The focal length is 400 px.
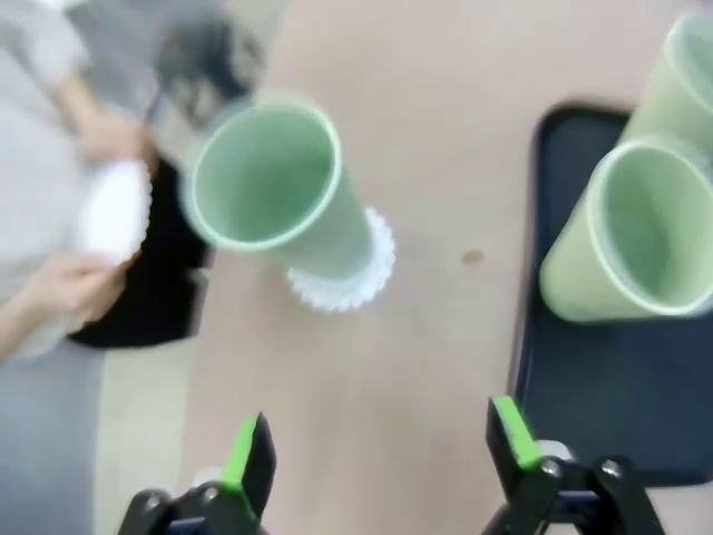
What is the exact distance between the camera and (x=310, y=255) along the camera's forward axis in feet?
0.745

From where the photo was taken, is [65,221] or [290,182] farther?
[65,221]

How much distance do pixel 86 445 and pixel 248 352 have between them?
5.400 ft

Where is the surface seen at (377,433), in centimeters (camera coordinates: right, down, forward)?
(1.8, 12.8, 31.5)

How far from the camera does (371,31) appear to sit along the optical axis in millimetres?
396

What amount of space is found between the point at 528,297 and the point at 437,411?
4.54 inches

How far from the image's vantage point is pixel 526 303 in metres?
0.295

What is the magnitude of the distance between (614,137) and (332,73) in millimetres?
291

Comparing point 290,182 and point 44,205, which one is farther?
point 44,205

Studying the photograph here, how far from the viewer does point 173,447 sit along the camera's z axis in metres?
1.275

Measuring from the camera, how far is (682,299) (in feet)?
0.531

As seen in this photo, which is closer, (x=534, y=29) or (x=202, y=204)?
(x=202, y=204)

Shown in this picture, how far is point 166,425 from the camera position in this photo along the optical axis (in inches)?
51.10

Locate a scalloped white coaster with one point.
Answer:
(347, 283)

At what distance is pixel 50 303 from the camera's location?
0.321m

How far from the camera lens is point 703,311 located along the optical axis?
0.265m

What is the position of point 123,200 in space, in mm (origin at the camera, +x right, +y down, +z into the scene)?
(-238, -77, 367)

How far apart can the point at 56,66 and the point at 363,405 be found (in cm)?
51.6
